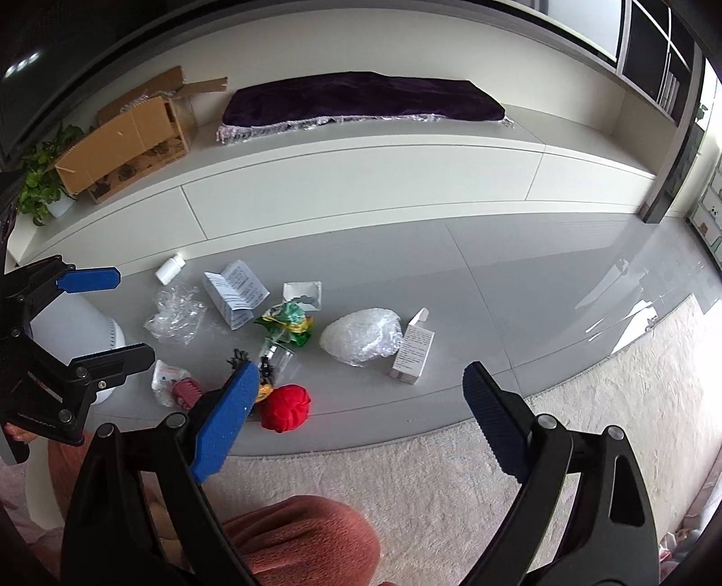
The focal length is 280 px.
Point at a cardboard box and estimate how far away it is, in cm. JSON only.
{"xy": [409, 363], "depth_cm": 42.5}
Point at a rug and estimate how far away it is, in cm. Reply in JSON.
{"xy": [434, 495], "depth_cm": 32.6}
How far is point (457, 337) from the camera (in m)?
0.499
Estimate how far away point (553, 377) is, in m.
0.436
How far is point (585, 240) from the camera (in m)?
0.667
